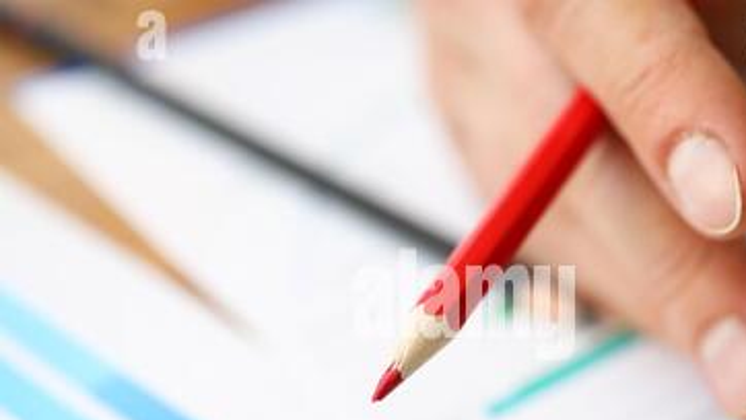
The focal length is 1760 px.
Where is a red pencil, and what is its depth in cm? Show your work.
Location: (493, 241)
Opposite edges: (378, 398), (596, 106)
Size in the image = sqrt((596 - 378)**2 + (398 - 106)**2) = 364 px
Real size ~ 5.2 cm
Depth = focal length * real size / size in the image = 1760 * 5.2 / 364 = 25.1 cm
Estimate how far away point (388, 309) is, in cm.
29.8
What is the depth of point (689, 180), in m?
0.257
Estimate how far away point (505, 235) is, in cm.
25.1
